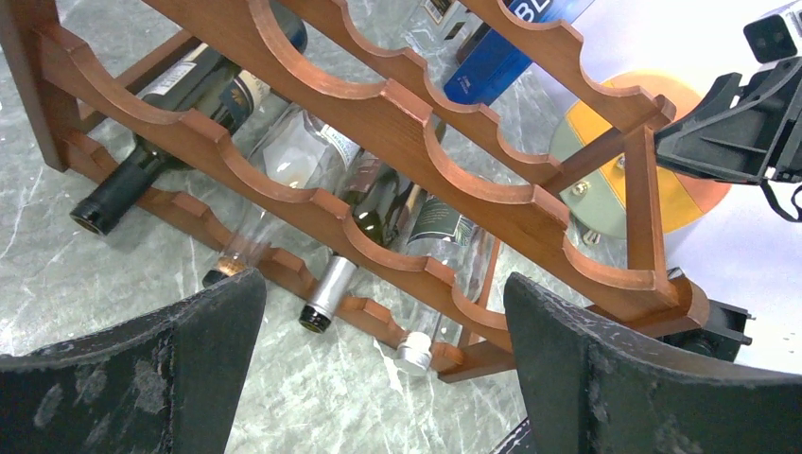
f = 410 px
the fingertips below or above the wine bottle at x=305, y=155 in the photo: below
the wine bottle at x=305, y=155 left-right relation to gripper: left
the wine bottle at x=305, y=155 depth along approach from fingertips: 9 inches
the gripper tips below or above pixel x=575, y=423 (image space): above
